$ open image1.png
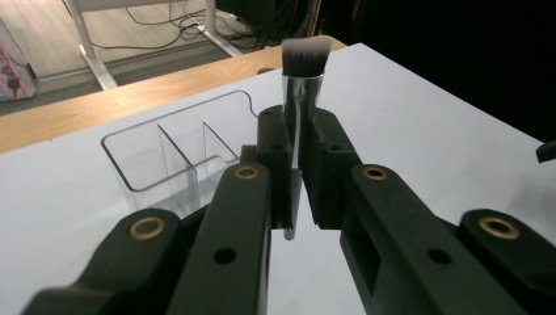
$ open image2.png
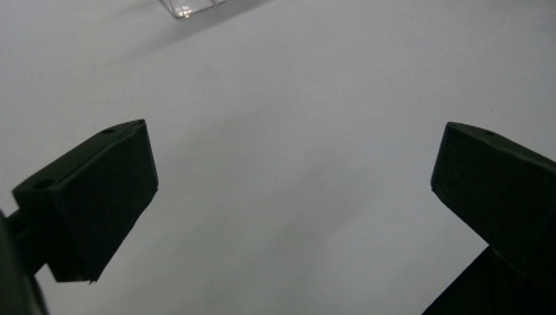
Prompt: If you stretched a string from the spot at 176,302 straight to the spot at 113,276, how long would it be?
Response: They're about 3.8 centimetres apart.

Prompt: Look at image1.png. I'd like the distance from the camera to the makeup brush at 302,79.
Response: The camera is 9.2 centimetres from the makeup brush at 302,79.

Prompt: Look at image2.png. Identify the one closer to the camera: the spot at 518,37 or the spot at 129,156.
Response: The spot at 129,156 is the nearer one.

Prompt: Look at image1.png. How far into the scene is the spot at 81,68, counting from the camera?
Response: Depth: 151.0 centimetres.

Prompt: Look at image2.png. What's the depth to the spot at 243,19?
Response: The depth is 27.2 centimetres.

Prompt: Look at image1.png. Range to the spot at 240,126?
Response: Somewhere near 29.1 centimetres.

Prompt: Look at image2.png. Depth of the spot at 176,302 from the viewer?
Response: I'd say 14.8 centimetres.

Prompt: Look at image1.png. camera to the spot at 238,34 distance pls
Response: About 212.1 centimetres from the camera.

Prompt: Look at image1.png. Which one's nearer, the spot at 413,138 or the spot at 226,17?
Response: Closer: the spot at 413,138

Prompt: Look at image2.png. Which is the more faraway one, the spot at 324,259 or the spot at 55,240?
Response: The spot at 324,259 sits farther back.

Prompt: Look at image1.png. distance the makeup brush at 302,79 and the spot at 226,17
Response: approx 251.0 centimetres

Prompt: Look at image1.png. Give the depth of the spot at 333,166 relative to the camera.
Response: About 8.6 centimetres.

